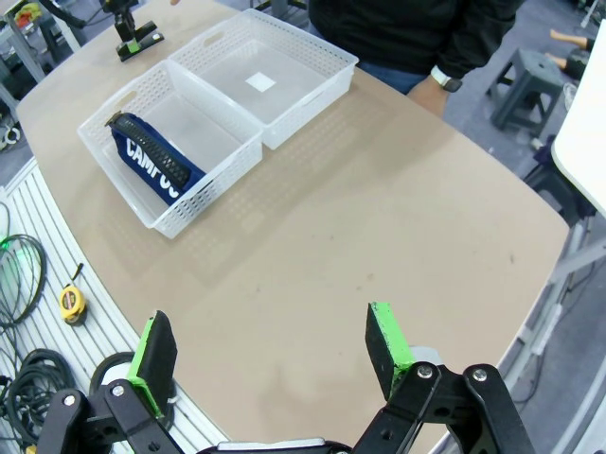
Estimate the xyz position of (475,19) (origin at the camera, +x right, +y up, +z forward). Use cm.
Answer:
(30.3, 36.9, 44.6)

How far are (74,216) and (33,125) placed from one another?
33.7cm

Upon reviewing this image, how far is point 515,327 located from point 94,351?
666 millimetres

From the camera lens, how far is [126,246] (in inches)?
21.72

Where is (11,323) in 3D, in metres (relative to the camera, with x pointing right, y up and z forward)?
(-0.594, -0.181, 0.525)

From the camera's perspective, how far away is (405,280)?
0.461 m

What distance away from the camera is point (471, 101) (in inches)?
64.12

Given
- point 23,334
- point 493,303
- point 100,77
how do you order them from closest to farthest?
point 493,303 → point 23,334 → point 100,77

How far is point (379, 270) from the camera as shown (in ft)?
1.560

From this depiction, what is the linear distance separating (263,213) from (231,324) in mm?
189

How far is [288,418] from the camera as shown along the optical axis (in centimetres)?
41.9

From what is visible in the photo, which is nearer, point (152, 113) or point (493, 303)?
point (493, 303)

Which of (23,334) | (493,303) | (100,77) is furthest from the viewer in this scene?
(100,77)

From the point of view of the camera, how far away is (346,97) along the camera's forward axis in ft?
2.077

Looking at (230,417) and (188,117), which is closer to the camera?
(230,417)

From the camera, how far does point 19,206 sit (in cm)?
64.7

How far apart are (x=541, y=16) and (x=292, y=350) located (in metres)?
3.197

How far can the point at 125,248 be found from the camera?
0.550 metres

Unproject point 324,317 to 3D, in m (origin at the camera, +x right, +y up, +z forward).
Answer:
(0.037, -0.110, 0.466)

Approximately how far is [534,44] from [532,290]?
7.970 feet

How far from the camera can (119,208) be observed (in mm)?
574

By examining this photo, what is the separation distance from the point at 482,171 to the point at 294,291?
1.161ft

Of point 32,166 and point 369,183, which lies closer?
point 369,183
